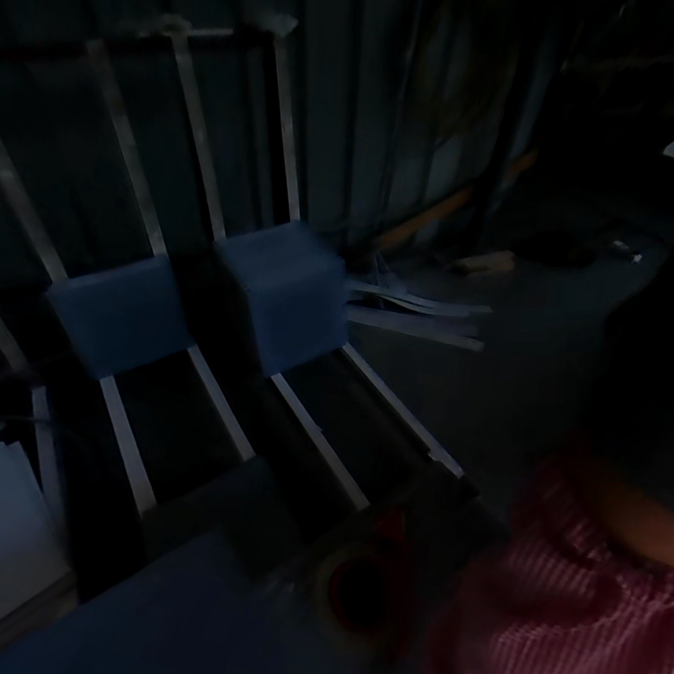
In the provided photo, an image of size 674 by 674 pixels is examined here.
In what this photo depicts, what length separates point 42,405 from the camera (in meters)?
1.20

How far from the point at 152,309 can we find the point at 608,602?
130.1 cm

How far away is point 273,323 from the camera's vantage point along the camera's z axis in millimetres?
1341

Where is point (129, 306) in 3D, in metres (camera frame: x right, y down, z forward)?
(-0.622, -0.092, 1.236)

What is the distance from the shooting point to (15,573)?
0.79m

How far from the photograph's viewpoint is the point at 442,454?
1.12 meters

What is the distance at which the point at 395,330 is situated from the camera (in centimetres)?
172.8

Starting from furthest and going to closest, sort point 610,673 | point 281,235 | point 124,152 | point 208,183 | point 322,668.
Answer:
point 281,235 → point 208,183 → point 124,152 → point 322,668 → point 610,673

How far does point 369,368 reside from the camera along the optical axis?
1.37 metres

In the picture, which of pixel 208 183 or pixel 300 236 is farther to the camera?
pixel 300 236

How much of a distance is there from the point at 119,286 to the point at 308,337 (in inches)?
23.15

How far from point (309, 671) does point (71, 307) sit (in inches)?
44.02

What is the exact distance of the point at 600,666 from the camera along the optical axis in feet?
0.70

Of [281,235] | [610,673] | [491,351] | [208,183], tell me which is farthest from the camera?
[491,351]

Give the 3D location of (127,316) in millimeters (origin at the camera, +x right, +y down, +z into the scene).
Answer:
(-633, -62, 1246)

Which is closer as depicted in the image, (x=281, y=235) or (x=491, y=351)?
(x=281, y=235)

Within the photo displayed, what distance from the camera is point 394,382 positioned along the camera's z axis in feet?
5.86

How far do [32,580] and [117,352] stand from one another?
647mm

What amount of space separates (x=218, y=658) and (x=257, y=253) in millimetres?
1044

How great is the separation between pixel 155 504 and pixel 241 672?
0.68m

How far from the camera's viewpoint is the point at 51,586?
2.669 feet

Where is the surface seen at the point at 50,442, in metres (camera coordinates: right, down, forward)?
(-0.764, 0.283, 1.100)

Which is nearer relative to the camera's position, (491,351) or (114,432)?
(114,432)
